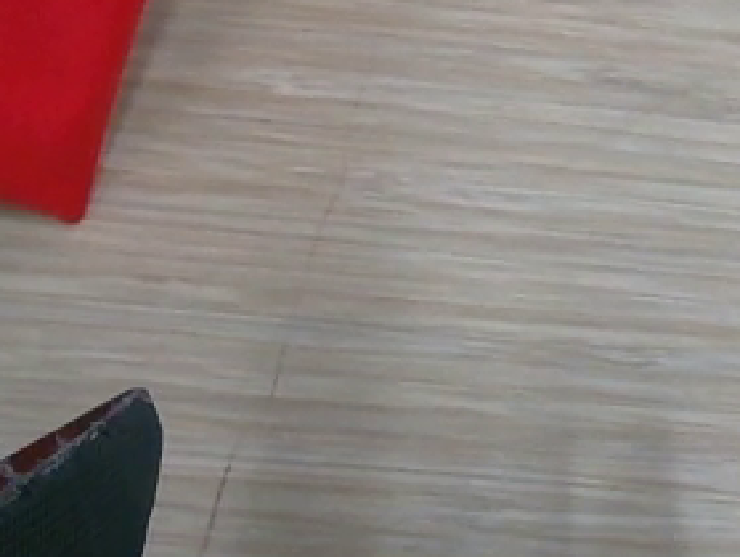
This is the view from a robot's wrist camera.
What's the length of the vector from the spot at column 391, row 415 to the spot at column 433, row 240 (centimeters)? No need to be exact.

About 4 centimeters.

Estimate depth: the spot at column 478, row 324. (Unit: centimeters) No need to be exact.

About 21 centimeters.

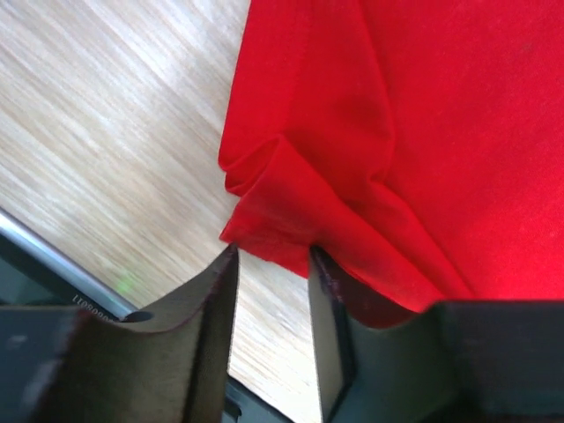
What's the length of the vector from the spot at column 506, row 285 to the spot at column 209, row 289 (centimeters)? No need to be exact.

About 14 centimeters.

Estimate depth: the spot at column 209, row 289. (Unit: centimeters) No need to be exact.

About 10 centimeters.

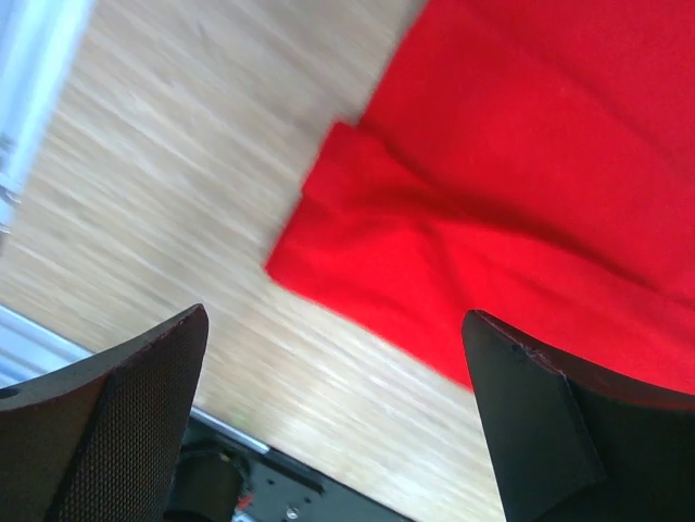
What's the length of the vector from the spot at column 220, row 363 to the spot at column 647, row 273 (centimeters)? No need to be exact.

About 32 centimeters.

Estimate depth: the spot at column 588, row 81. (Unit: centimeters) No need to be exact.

About 23 centimeters.

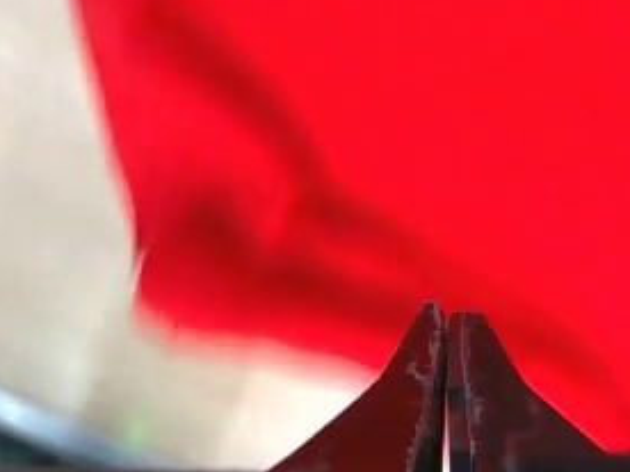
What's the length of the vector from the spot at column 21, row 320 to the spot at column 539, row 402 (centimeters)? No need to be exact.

About 26 centimeters.

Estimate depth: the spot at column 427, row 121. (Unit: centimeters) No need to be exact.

About 24 centimeters.

